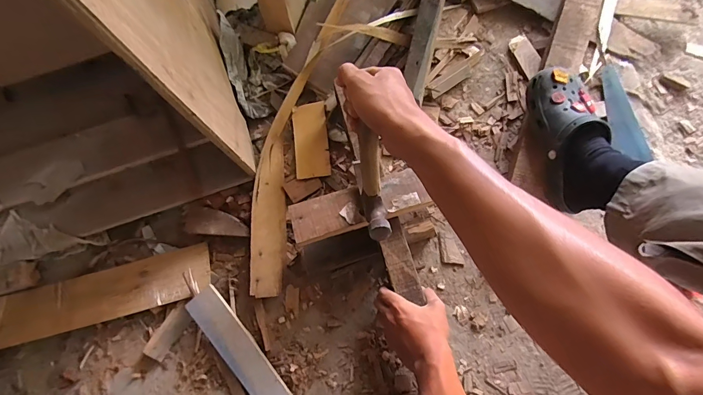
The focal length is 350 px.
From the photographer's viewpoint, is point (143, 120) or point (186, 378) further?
point (143, 120)

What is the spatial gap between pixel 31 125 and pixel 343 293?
0.73 metres

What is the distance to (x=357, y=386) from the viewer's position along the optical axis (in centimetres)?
59.5

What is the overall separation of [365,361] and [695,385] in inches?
19.19

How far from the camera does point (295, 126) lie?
2.342 ft

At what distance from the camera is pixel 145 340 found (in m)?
0.64

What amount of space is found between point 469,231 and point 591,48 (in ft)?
2.22

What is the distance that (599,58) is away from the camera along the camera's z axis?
2.359 ft

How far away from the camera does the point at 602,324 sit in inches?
8.64

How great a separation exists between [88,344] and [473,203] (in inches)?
29.09

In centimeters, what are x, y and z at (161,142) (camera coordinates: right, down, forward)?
(-38.5, -11.1, 70.8)

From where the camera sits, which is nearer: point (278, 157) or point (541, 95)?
point (541, 95)

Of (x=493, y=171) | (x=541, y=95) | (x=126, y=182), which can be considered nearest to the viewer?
(x=493, y=171)

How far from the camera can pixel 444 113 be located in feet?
2.36

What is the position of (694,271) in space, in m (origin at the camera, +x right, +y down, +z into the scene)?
(0.354, 0.076, 0.361)

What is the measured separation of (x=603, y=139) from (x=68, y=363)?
1.00 meters

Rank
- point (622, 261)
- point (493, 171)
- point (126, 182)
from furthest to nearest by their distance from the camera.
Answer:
point (126, 182) > point (493, 171) > point (622, 261)

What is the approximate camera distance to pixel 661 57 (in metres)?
0.75

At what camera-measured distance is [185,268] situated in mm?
653

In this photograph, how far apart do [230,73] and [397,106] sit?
0.50m

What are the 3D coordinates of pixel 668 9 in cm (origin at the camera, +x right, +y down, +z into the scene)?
(66.4, -39.4, 73.2)

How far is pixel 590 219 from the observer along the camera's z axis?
64.0 centimetres

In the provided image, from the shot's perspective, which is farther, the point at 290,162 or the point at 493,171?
the point at 290,162
